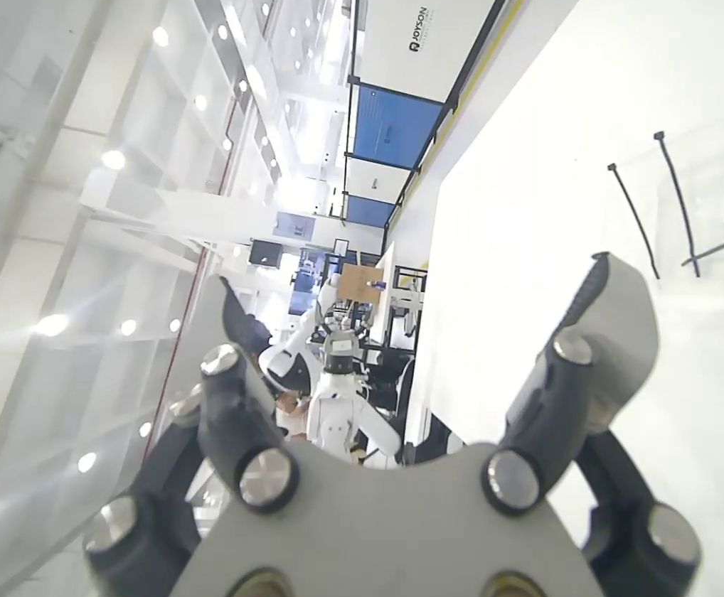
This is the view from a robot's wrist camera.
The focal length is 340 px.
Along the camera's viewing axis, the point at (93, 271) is 5.0 metres out.
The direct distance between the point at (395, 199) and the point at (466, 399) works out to 4.6 metres.
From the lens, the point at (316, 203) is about 6.5 metres away.
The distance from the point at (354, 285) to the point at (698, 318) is 1.8 metres.
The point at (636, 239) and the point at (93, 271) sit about 6.2 metres from each other.
